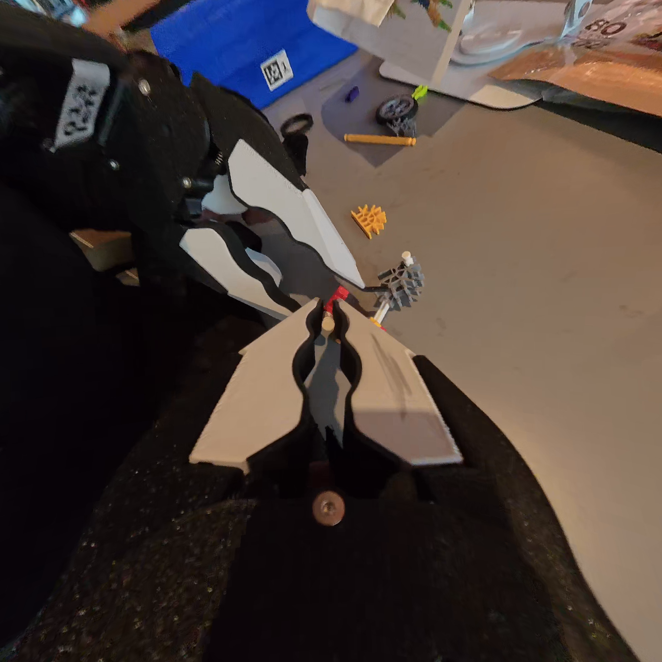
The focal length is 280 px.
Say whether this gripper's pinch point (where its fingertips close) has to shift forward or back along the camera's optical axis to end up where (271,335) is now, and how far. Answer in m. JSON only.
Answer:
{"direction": "back", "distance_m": 0.047}

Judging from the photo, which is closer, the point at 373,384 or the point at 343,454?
the point at 373,384

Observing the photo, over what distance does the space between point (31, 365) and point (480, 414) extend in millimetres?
261

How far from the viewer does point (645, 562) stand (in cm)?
11.5

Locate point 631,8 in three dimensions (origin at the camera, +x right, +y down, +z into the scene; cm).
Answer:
(28.7, -30.8, 26.5)

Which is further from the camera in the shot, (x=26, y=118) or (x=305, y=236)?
(x=305, y=236)

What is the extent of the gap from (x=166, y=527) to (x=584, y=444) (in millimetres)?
180

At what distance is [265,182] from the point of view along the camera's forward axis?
0.149 metres

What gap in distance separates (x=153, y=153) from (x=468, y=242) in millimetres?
210

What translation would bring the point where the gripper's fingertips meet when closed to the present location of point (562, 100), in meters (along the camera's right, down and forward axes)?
(0.199, -0.184, 0.086)

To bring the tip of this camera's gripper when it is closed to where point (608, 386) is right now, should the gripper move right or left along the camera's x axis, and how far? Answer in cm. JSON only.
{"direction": "right", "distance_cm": 14.5}

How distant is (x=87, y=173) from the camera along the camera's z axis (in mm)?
250

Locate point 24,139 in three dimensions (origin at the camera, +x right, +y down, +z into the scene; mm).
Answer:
(-115, -72, 104)

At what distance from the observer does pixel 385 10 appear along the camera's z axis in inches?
7.06

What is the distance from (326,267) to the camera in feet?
0.535

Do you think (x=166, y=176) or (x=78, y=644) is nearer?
(x=78, y=644)

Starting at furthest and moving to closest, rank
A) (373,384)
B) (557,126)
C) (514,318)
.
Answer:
(557,126)
(514,318)
(373,384)

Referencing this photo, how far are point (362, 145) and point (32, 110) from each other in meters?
0.283

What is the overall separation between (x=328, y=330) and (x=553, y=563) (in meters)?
0.119

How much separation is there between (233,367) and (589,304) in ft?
0.666

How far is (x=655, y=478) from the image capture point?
0.125 metres

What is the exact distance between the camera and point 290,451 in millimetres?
69

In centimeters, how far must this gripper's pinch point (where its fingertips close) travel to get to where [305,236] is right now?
4.2

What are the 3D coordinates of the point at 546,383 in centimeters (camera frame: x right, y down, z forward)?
(12.0, 2.9, 15.4)

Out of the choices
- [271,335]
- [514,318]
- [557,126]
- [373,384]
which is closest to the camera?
[373,384]

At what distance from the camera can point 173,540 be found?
1.84 inches

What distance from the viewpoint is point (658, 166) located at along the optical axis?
0.192m
